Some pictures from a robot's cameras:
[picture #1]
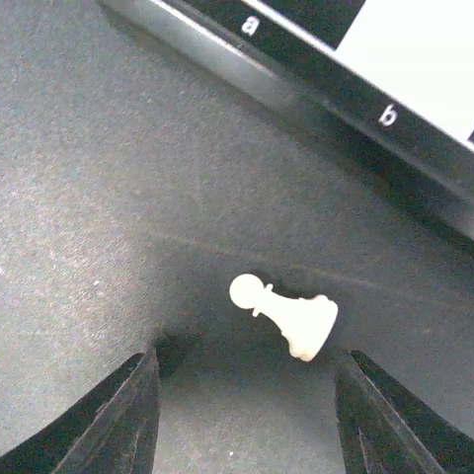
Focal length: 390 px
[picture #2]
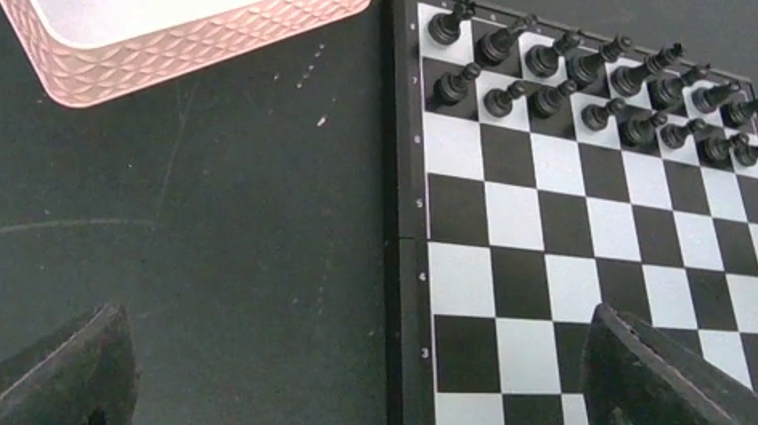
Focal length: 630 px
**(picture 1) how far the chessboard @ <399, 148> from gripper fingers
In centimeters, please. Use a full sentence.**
Distance from the claw tips to the chessboard @ <399, 148> is estimated at 6.2 cm.

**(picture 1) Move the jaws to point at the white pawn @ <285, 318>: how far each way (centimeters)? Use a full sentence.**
The in-plane displacement between the gripper axis and the white pawn @ <285, 318> amounts to 0.9 cm to the right and 1.2 cm up.

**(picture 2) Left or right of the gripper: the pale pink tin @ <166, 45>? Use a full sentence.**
In the photo, the pale pink tin @ <166, 45> is found to the left of the gripper.

